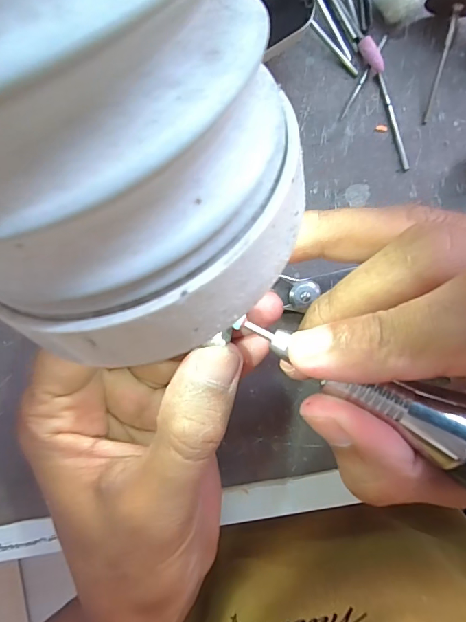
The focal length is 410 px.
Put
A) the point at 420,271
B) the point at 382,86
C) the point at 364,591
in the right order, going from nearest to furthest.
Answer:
the point at 420,271 < the point at 382,86 < the point at 364,591

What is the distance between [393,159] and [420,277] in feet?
0.386

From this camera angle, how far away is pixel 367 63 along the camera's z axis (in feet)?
0.602

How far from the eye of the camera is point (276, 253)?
6.4 centimetres

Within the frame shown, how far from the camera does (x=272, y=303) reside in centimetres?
12.0

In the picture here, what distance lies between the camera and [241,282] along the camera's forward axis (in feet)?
0.199

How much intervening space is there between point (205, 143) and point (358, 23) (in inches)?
6.94

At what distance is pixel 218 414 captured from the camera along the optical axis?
0.115m

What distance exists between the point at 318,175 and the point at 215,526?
0.160m

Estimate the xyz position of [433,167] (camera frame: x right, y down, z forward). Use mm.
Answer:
(91, -65, 189)

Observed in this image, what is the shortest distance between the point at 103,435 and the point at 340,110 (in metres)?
0.170

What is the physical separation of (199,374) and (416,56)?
176 mm

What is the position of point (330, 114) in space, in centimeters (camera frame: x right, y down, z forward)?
(4.4, -8.8, 18.6)

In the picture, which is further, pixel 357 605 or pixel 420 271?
pixel 357 605

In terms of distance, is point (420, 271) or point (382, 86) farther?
point (382, 86)

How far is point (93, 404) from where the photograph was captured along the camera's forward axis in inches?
5.64

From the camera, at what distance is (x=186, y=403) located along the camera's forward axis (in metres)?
0.114

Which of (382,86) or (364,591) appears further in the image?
(364,591)

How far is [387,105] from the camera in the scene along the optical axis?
0.185m

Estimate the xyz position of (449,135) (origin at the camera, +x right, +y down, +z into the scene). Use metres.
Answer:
(0.098, -0.079, 0.188)

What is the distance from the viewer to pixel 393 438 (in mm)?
102

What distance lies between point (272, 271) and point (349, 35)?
169 millimetres

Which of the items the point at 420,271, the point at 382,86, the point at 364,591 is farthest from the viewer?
the point at 364,591
